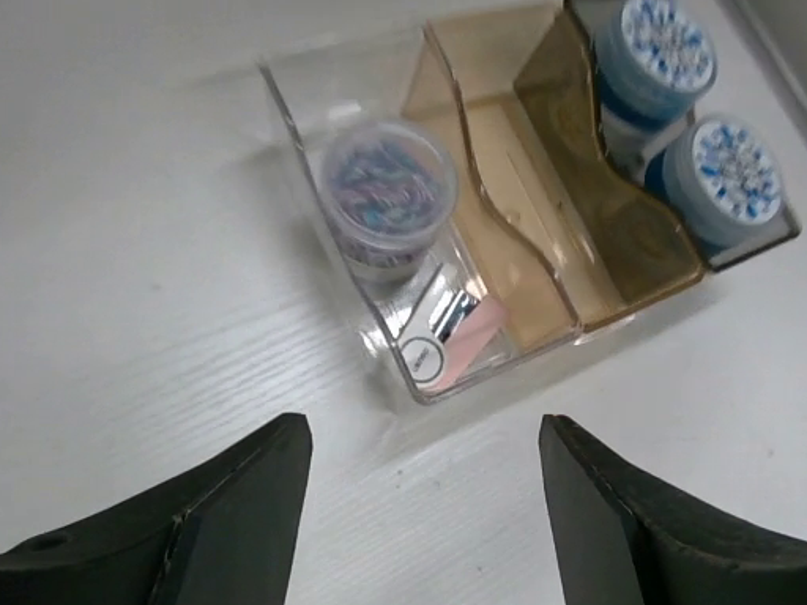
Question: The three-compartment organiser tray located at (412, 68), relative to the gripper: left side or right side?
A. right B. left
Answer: B

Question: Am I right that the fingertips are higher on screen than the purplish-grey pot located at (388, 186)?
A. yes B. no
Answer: B

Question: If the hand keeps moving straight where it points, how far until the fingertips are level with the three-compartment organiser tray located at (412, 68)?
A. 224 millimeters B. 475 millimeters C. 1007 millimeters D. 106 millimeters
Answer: A

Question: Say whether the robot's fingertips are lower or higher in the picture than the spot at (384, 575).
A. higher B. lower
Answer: A

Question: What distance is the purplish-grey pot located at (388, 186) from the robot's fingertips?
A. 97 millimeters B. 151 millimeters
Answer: B

